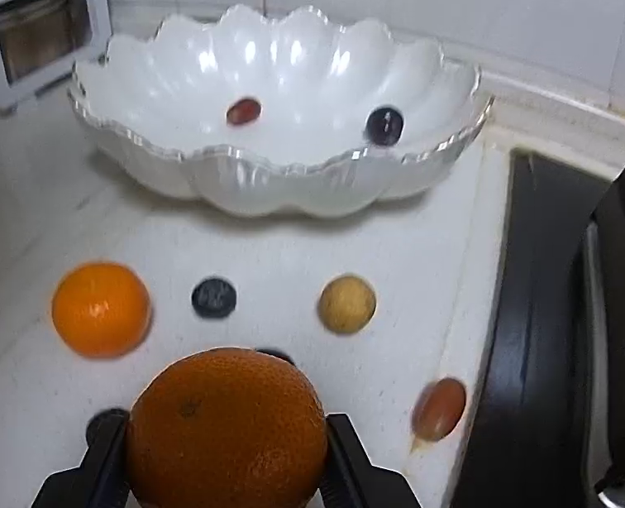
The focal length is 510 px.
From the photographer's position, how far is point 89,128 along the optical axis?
26.7 cm

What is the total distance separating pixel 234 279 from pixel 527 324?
15.6 centimetres

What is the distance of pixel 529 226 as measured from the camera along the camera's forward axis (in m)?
0.315

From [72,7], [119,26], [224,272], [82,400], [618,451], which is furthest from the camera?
[119,26]

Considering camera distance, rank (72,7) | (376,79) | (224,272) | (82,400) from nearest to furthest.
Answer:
(82,400) → (224,272) → (376,79) → (72,7)

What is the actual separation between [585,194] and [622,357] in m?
0.203

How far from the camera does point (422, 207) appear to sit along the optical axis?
12.85 inches

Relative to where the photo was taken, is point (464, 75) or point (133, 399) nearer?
point (133, 399)

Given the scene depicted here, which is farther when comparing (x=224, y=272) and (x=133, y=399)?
(x=224, y=272)

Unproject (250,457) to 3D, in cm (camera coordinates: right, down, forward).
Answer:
(-1.1, 3.9, 9.2)

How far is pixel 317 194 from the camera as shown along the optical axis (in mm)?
252

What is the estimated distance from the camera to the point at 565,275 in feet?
0.923

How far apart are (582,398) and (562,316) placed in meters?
0.054

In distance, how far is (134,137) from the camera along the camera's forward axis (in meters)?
0.234

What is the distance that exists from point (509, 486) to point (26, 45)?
0.533 m

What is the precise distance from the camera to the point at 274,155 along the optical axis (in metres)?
0.351

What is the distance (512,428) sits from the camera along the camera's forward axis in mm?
200

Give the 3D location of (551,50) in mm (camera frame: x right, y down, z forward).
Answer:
(219, -180, 394)

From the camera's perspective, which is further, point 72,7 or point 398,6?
point 72,7

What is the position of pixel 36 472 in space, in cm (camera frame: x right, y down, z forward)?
(-10.8, 8.8, 16.8)

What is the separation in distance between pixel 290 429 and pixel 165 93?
0.350 metres

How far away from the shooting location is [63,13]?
45.3 centimetres

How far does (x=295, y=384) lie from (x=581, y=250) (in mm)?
269
